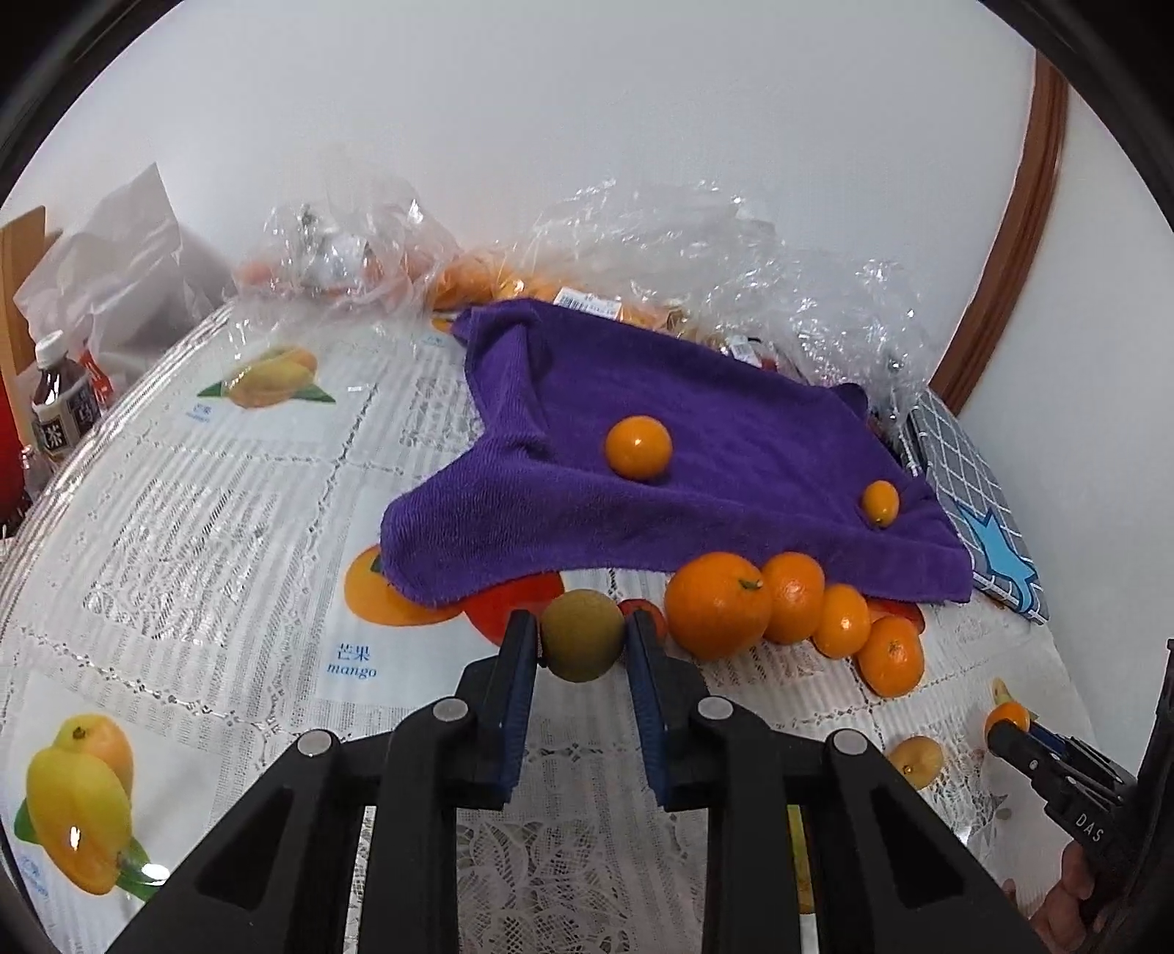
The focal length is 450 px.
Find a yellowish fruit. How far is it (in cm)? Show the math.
Location: (580, 624)
Opposite edges: (582, 589), (582, 681)
Size in the image = 681 − 589 = 92 px
Physical size ≈ 2.5 cm
Depth = focal length × physical size / size in the image = 450 × 2.5 / 92 = 12.2 cm
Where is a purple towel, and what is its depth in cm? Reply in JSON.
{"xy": [772, 468], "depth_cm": 30.0}
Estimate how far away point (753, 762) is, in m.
0.060
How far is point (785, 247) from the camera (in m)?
0.405
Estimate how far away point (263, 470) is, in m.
0.166
